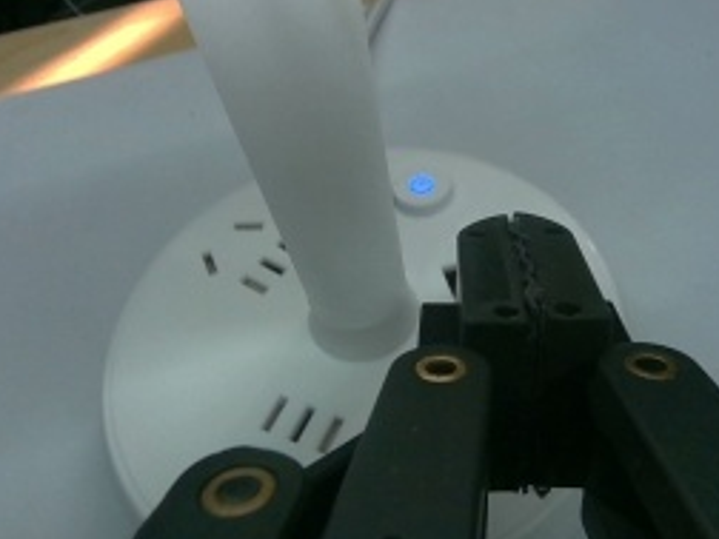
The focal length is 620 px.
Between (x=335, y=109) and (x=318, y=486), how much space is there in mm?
51

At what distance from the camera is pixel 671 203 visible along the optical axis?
18.4 centimetres

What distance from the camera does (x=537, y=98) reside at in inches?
8.87

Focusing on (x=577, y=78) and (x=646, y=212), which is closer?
(x=646, y=212)

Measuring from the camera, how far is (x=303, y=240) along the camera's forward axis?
0.365 feet

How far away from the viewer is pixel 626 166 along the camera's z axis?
19.7cm

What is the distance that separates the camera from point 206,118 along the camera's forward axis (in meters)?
0.247

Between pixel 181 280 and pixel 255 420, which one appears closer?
pixel 255 420

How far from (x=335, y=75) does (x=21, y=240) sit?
0.174 m

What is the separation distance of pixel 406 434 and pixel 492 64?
21.1cm

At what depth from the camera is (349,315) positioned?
0.127 m

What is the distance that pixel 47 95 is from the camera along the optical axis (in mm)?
275

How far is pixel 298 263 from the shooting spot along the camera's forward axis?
119 millimetres

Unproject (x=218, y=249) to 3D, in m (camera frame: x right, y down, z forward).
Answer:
(-0.035, -0.005, 0.162)

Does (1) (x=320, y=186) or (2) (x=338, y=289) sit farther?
(2) (x=338, y=289)

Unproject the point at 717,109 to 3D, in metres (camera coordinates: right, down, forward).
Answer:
(0.130, -0.058, 0.207)

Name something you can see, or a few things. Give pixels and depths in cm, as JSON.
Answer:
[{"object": "blue-lit button", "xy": [420, 186], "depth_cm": 16.1}]

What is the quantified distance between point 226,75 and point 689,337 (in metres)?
0.134
